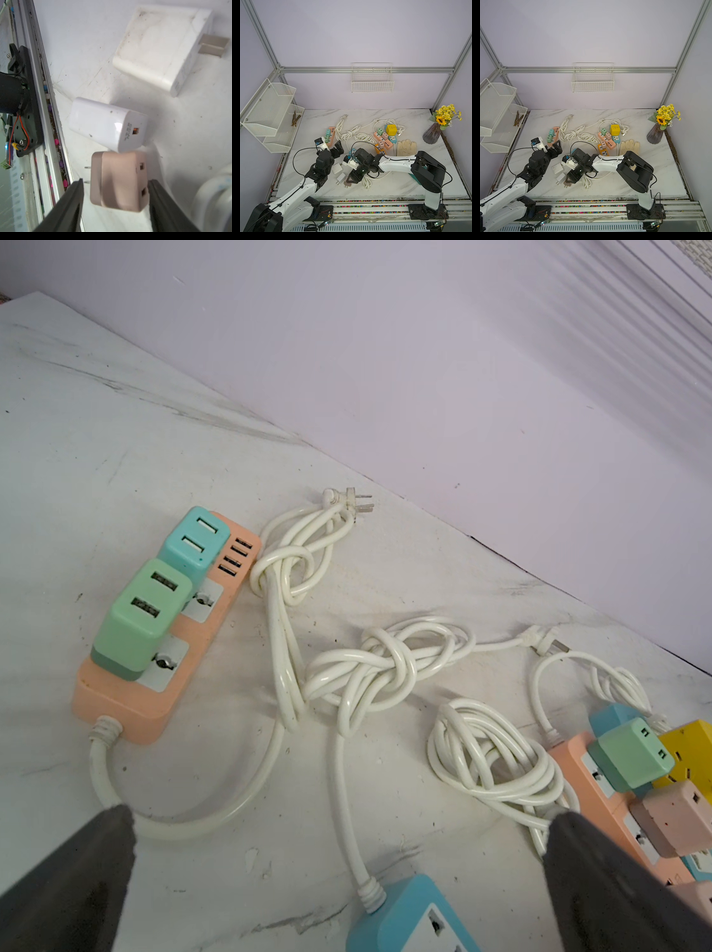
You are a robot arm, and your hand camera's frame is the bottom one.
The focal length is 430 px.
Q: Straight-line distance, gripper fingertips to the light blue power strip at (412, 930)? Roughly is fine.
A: 17 cm
